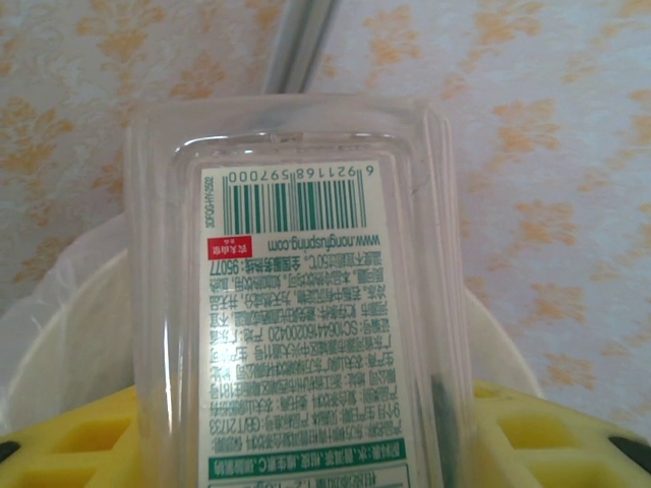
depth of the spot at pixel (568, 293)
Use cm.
I'd estimate 39.8 centimetres.

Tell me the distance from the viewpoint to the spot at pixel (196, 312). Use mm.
Roughly 69 millimetres.

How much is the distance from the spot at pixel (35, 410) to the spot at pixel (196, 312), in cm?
~13.8 centimetres

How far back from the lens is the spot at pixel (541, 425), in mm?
It's roughly 69 millimetres from the lens.

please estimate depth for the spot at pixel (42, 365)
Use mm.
157 millimetres.

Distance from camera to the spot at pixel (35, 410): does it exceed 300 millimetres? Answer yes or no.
no

